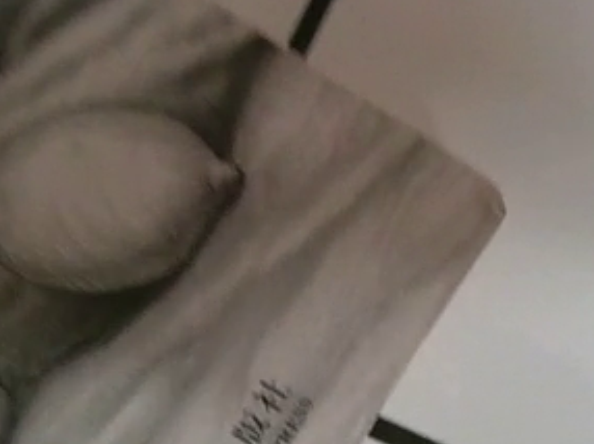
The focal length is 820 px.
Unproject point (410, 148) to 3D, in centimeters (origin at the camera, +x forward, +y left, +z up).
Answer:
(11.7, -1.6, 1.1)

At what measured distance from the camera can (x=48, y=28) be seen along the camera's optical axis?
10.8 centimetres

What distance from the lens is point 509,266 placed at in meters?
0.140

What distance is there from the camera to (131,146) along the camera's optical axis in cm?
11.0

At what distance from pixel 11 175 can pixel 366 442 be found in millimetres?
70

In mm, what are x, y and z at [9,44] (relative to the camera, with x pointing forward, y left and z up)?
(109, 38, 24)

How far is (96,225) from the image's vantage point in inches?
4.35

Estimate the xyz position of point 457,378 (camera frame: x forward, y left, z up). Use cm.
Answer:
(13.8, -2.7, -2.6)

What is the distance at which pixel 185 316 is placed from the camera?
113mm

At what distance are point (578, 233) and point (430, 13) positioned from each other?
0.046 m

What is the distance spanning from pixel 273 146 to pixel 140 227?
21 millimetres

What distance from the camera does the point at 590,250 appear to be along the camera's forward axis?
0.469 ft

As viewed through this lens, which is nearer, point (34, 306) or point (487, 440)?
point (34, 306)

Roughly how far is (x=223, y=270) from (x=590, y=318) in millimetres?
69

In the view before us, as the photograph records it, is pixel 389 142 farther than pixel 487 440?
No

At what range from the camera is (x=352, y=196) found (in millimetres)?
116

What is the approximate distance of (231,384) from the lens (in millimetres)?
115

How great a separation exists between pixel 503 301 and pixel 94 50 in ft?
0.257

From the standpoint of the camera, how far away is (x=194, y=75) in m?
0.111

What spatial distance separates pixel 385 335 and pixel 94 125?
50mm

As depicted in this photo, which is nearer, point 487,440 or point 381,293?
point 381,293
